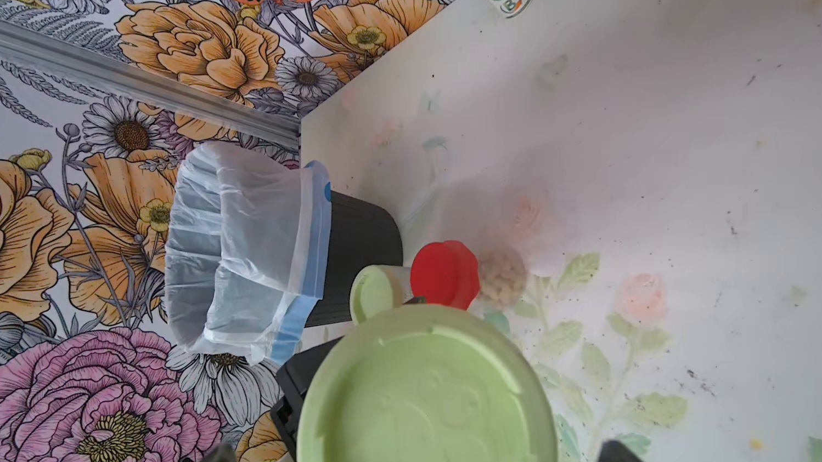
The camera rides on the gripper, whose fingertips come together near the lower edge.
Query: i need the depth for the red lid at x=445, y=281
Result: 14.0 inches.
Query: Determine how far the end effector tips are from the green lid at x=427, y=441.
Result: 0.6 inches.
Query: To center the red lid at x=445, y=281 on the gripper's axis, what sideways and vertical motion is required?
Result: Right 1.0 inches / down 3.9 inches.
